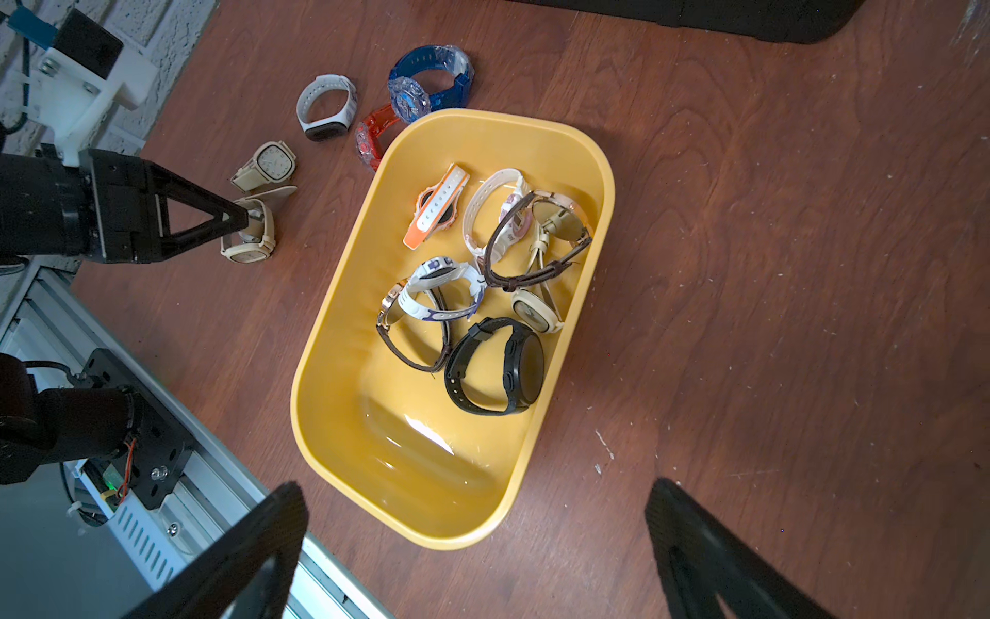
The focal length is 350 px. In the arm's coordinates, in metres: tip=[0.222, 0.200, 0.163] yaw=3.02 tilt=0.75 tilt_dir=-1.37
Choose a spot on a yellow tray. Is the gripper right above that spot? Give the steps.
Yellow tray: pixel (428, 462)
Spot straight below the gripper: (533, 451)
Gap right in the picture ~ -0.087 m
Gap up in the picture ~ -0.019 m
Picture right, in the arm's axes = (cos(yaw), sin(yaw)) = (cos(3.02), sin(3.02)) = (-0.993, 0.121)
Picture up, in the arm's axes = (-sin(yaw), cos(yaw)) = (-0.121, -0.993)
Move = gap right * picture right + gap up * picture up = -0.087 * (-0.993, 0.121) + (-0.019) * (-0.121, -0.993) = (0.089, 0.008) m
New position = tip + move = (0.222, 0.200) + (0.089, 0.008) = (0.311, 0.208) m
Length of the move = sqrt(0.089**2 + 0.008**2) = 0.089 m
Lined up (within 0.02 m)? 0.089 >= 0.02, so no
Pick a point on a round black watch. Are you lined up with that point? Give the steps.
Round black watch: pixel (524, 349)
Spot straight below the gripper: (533, 451)
Gap right in the picture ~ -0.008 m
Gap up in the picture ~ 0.054 m
Picture right, in the arm's axes = (cos(yaw), sin(yaw)) = (cos(3.02), sin(3.02)) = (-0.993, 0.121)
Picture up, in the arm's axes = (-sin(yaw), cos(yaw)) = (-0.121, -0.993)
Move = gap right * picture right + gap up * picture up = -0.008 * (-0.993, 0.121) + 0.054 * (-0.121, -0.993) = (0.001, -0.055) m
New position = tip + move = (0.222, 0.200) + (0.001, -0.055) = (0.223, 0.145) m
Length of the move = sqrt(0.001**2 + (-0.055)**2) = 0.055 m
Lined up (within 0.02 m)? 0.055 >= 0.02, so no
